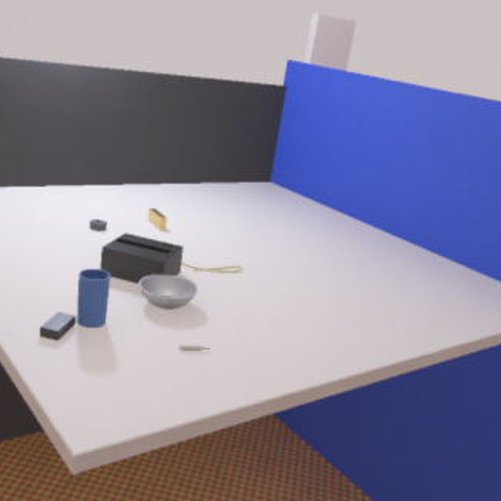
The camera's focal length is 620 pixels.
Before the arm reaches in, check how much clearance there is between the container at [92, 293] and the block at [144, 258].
17 centimetres

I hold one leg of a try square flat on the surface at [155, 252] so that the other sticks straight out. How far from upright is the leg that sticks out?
2 deg

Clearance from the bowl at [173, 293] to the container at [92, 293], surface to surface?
8 centimetres

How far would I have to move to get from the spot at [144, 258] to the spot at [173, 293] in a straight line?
9 centimetres

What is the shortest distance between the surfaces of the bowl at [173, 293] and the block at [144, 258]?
1 centimetre

